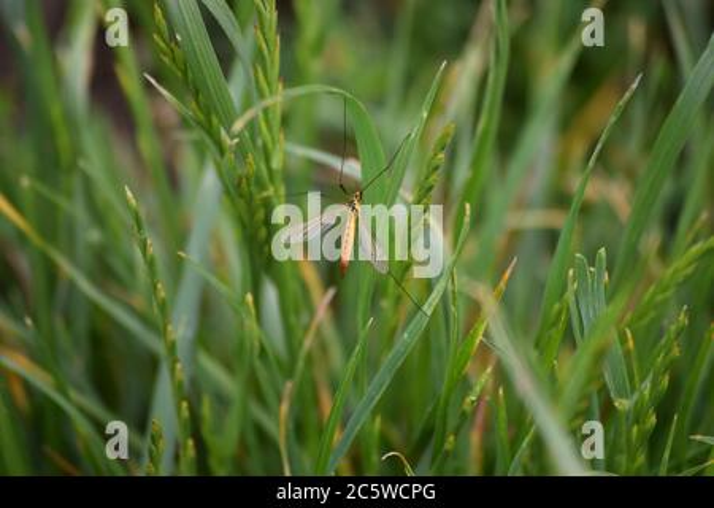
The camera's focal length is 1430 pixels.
how long is the crane fly at (349, 224)
Answer in m. Use a full sentence.
End to end, the crane fly at (349, 224) spans about 0.045 metres.
How far does the curved grass blade at (397, 357) sit from the crane fly at (349, 224)? Answer in m. Use a full sentence.
The distance from the crane fly at (349, 224) to the curved grass blade at (397, 357) is 0.031 metres.
